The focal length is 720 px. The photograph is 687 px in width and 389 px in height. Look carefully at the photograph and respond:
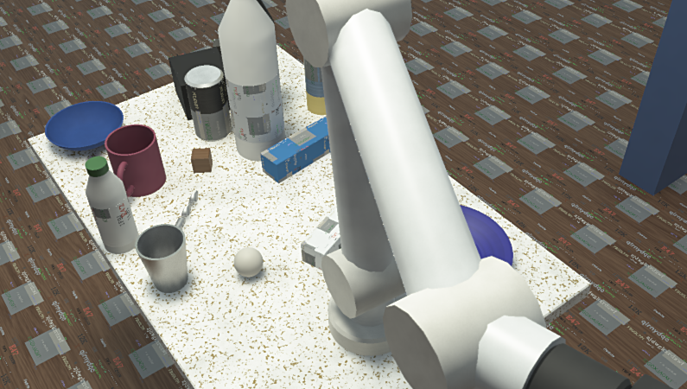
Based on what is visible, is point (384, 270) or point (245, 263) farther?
point (245, 263)

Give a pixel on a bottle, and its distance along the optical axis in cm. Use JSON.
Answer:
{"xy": [110, 207], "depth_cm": 102.7}

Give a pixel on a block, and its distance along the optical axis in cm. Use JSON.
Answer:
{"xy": [201, 160], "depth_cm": 120.4}

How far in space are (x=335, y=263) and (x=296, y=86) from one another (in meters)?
0.617

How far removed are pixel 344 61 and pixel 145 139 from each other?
63.9 cm

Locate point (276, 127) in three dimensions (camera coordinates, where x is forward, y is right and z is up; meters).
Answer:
(1.214, -0.112, 0.113)

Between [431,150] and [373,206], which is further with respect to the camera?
[373,206]

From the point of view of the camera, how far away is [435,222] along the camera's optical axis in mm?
571

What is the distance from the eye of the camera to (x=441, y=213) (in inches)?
22.64

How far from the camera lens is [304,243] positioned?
41.14 inches

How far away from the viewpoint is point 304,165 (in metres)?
1.222

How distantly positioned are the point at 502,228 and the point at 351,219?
34.2 centimetres

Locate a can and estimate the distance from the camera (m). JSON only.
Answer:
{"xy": [208, 103], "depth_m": 1.226}

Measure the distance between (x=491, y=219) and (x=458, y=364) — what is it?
1.976ft

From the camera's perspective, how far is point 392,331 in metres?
0.568

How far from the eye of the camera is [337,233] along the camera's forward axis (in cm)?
105.7

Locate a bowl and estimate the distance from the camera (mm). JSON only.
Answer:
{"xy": [84, 125], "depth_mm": 1324}

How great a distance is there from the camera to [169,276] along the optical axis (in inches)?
39.44

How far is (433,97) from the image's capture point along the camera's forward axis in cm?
263.1

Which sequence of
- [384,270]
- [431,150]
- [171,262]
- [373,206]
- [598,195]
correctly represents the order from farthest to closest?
1. [598,195]
2. [171,262]
3. [384,270]
4. [373,206]
5. [431,150]

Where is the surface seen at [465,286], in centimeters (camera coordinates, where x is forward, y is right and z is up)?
(54.4, 9.2, -6.9)
